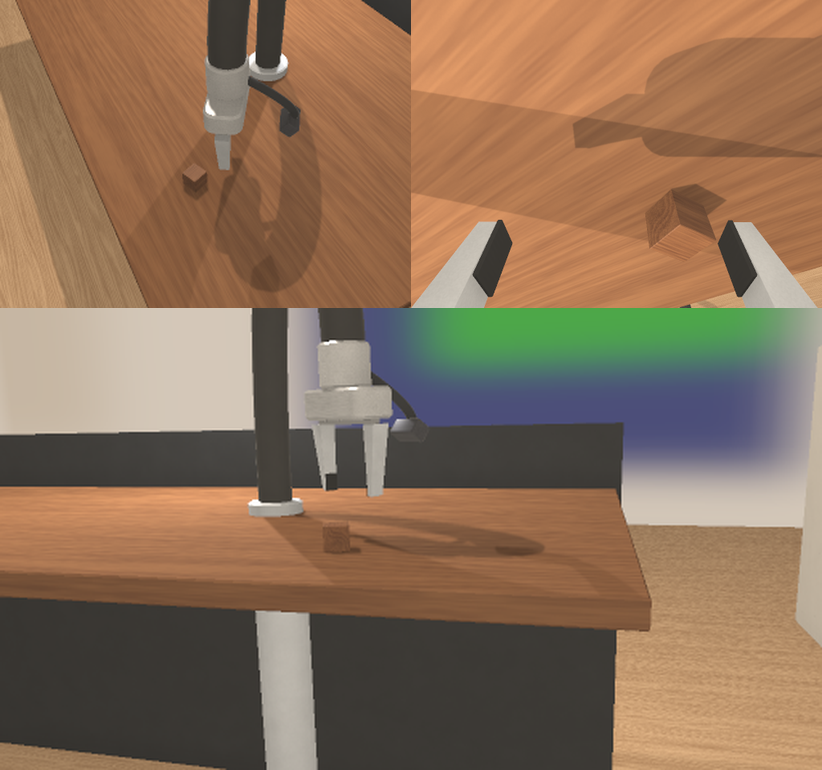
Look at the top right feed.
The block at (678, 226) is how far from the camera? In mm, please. 150
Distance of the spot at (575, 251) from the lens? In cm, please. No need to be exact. 22
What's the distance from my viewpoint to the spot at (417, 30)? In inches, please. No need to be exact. 4
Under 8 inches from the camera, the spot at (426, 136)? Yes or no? Yes
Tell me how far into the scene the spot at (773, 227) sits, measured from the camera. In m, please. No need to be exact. 0.20
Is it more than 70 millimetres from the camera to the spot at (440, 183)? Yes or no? Yes
